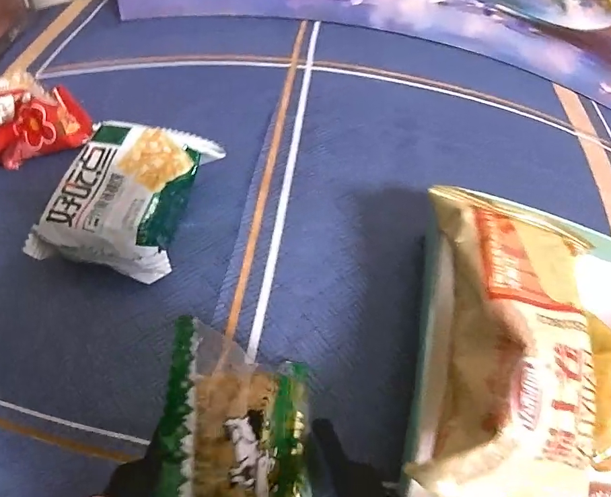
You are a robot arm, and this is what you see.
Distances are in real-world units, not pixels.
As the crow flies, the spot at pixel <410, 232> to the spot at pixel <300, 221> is 4.9 cm.
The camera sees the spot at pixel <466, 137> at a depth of 22.1 cm.
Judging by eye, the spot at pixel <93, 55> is 25.9 cm from the camera.
